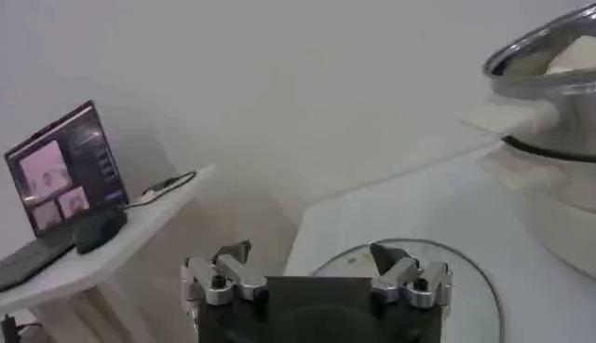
Work out how far the laptop at (67, 168) is from the camera's viewpoint. Somewhere near 74.0 cm.
Work out how far the lid at (485, 288) is from the camera's viewpoint. Somewhere near 35.0 cm.
Work out how far the surface at (167, 286) is from the camera's viewpoint. Somewhere near 104.9 cm.
Work out how far the surface at (456, 223) is from the camera's viewpoint. Somewhere near 47.5 cm.
Work out how far the surface at (448, 98) is from the camera's viewpoint. Somewhere near 62.6 cm.
